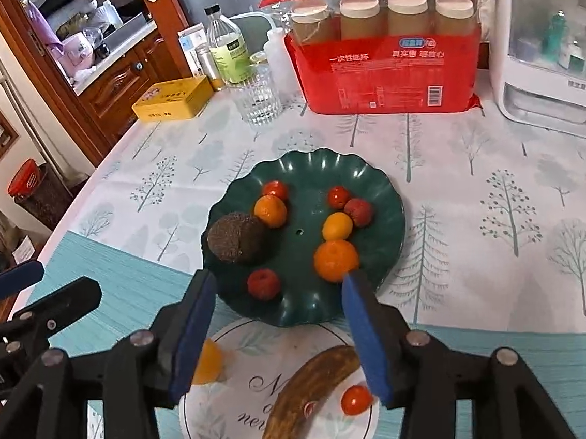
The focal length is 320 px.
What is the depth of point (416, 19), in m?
0.338
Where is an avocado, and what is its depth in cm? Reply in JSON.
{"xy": [236, 238], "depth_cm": 33.0}
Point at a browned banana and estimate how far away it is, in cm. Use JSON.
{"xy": [307, 396], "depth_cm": 22.9}
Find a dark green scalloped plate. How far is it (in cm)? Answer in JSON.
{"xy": [380, 191], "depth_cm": 36.4}
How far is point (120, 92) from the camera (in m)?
1.427
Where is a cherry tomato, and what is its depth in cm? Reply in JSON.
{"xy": [355, 399], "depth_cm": 22.2}
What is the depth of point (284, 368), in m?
0.279
